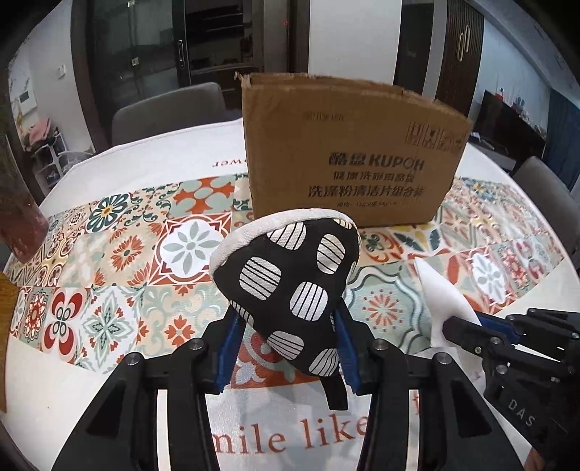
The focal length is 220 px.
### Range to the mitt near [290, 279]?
93mm.

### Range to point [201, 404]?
51mm.

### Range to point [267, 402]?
136mm.

